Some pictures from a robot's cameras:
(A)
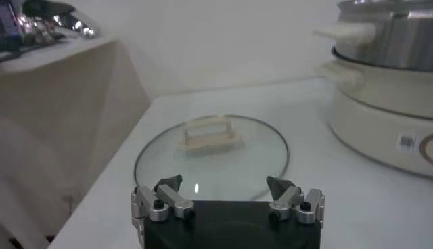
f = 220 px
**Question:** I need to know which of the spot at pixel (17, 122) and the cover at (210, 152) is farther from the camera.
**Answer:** The spot at pixel (17, 122).

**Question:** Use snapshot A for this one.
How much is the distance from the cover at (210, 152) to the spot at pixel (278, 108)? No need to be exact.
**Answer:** About 22 cm.

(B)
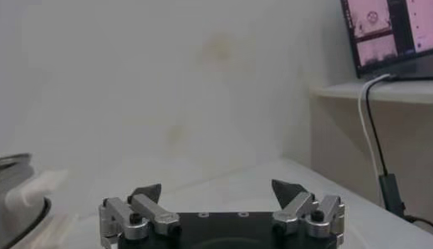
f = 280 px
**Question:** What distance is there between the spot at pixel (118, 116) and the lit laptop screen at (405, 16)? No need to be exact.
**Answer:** About 78 cm.

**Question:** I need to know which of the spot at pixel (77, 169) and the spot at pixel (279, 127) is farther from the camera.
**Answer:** The spot at pixel (279, 127).

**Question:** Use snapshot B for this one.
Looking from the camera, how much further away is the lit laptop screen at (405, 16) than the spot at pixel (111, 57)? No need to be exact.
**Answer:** About 10 cm.

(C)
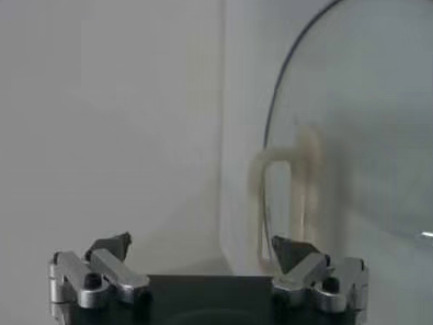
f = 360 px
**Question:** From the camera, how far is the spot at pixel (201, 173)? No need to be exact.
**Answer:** About 59 cm.

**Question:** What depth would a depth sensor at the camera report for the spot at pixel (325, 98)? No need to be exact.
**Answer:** About 28 cm.

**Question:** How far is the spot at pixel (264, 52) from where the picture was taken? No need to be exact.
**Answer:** About 39 cm.

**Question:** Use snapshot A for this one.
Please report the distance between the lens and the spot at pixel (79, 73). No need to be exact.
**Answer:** About 70 cm.

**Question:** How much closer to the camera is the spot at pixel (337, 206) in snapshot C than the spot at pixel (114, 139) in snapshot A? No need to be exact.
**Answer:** 55 cm.

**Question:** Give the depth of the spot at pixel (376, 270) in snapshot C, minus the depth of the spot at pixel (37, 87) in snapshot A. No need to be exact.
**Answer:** -49 cm.

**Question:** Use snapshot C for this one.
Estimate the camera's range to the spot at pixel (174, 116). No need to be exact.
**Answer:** About 55 cm.

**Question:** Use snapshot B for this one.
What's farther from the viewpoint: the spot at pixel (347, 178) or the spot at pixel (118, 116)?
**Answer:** The spot at pixel (347, 178).

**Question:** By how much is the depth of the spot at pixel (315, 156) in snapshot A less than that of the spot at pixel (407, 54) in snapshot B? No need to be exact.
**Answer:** 36 cm.

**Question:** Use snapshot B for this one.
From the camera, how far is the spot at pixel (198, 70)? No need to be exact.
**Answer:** About 69 cm.

